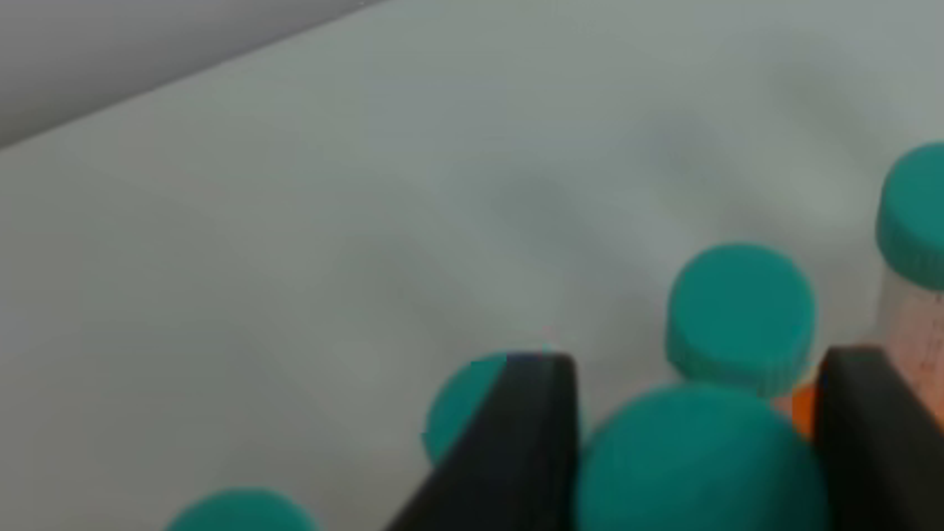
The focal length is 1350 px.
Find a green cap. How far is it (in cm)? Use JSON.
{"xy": [701, 500], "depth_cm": 10.3}
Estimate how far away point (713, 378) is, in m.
0.176
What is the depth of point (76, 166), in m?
0.333
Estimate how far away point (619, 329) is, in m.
0.306
